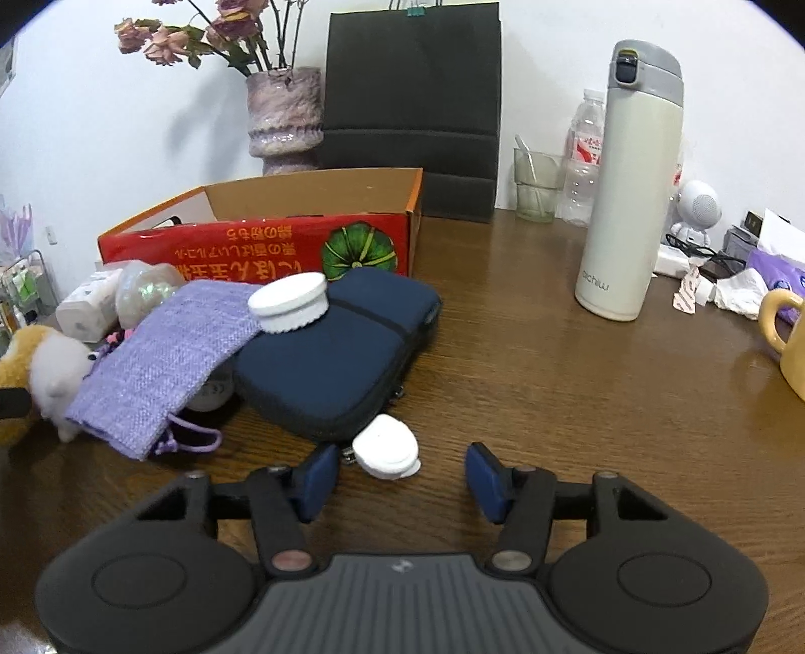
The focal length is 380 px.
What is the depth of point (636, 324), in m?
0.277
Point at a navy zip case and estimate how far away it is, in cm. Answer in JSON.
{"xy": [337, 362], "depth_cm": 17.3}
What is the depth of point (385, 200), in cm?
45.0
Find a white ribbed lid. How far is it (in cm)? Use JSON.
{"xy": [289, 302], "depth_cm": 17.7}
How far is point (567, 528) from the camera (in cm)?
13.2
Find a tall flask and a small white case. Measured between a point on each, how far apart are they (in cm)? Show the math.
Tall flask: at (629, 191), depth ≈ 21.5 cm
Small white case: at (387, 453), depth ≈ 16.0 cm
Gap in the image plane ≈ 23.7 cm
Depth gap = 21.5 - 16.0 = 5.5 cm
Distance = √(gap in the image plane² + depth gap²) = √(23.7² + 5.5²) = 24.3 cm
